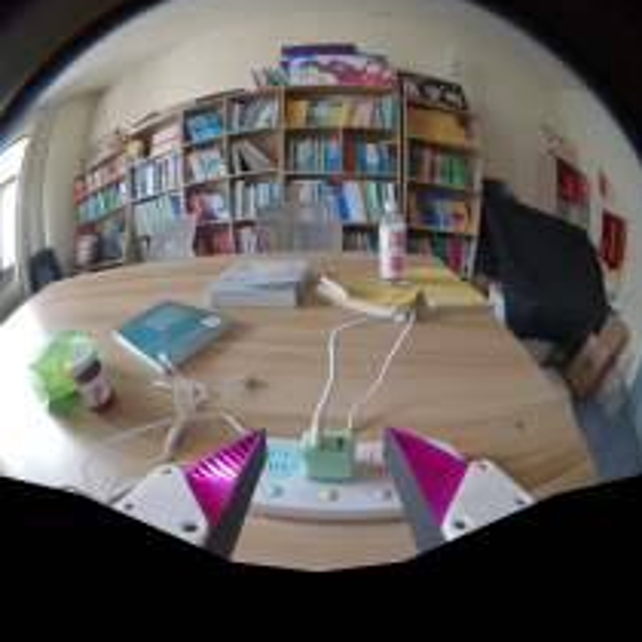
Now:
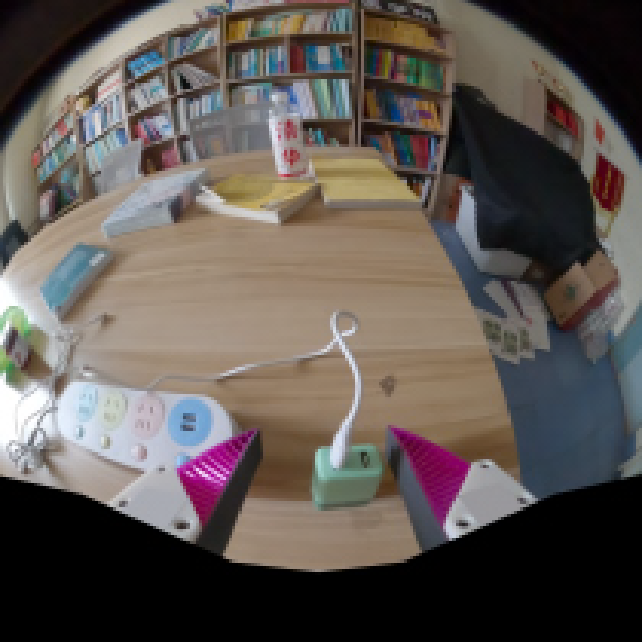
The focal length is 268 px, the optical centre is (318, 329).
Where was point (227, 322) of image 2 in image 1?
[401, 394]
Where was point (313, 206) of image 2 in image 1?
[419, 308]
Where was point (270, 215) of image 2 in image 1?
[395, 313]
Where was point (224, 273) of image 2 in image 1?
[377, 357]
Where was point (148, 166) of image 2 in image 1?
[199, 246]
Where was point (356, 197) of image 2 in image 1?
[451, 302]
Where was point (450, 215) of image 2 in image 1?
hidden
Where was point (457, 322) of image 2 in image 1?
[540, 386]
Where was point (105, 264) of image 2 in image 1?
[223, 329]
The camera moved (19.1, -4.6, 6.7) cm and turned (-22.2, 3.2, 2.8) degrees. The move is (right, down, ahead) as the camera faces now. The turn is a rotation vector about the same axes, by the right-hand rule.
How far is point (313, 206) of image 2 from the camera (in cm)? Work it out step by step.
Match in image 1: (419, 308)
Lens distortion: too large to triangulate
Estimated depth ≈ 43.6 cm
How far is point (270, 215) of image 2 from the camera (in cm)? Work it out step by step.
Match in image 1: (395, 313)
Lens distortion: too large to triangulate
Estimated depth ≈ 39.2 cm
